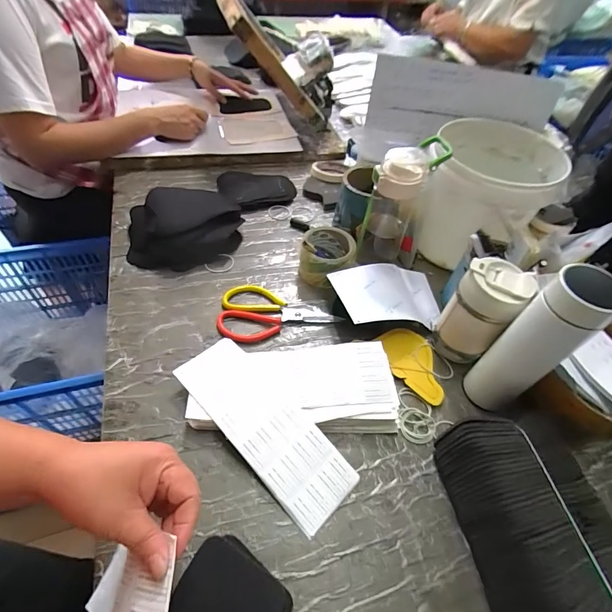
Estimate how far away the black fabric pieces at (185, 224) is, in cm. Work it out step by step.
Opposite edges: (128, 236), (241, 236)
True span ≈ 20.4 cm
Span in the image = 241 - 128 = 113 px
Focal length ≈ 360 px
Depth = focal length · true span / span in the image = 360 · 20.4 / 113 = 65.0 cm
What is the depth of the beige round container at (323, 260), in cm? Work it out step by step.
Opposite edges: (326, 226), (326, 288)
True span ≈ 10.7 cm
Span in the image = 288 - 226 = 62 px
Depth = focal length · true span / span in the image = 360 · 10.7 / 62 = 62.1 cm
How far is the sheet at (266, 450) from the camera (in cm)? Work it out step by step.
Opposite edges: (204, 350), (335, 510)
True span ≈ 25.7 cm
Span in the image = √((335 - 204)² + (510 - 350)²) = 207 px
Depth = focal length · true span / span in the image = 360 · 25.7 / 207 = 44.7 cm
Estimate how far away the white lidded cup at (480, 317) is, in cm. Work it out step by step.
Opposite edges: (511, 263), (453, 361)
True span ≈ 16.1 cm
Span in the image = √((511 - 453)² + (361 - 263)²) = 114 px
Depth = focal length · true span / span in the image = 360 · 16.1 / 114 = 50.8 cm
